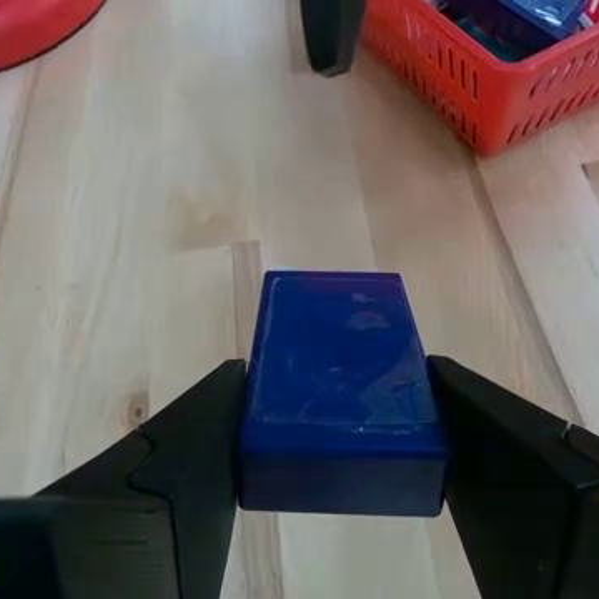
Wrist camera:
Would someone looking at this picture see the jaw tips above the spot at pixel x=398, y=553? yes
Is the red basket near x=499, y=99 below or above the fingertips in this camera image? above
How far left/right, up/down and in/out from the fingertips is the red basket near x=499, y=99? 6.2 cm to the right / 5.3 cm up / 10.8 cm forward
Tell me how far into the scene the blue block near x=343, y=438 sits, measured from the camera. 8.5 cm
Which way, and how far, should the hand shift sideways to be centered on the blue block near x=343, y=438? 0.3 cm to the left
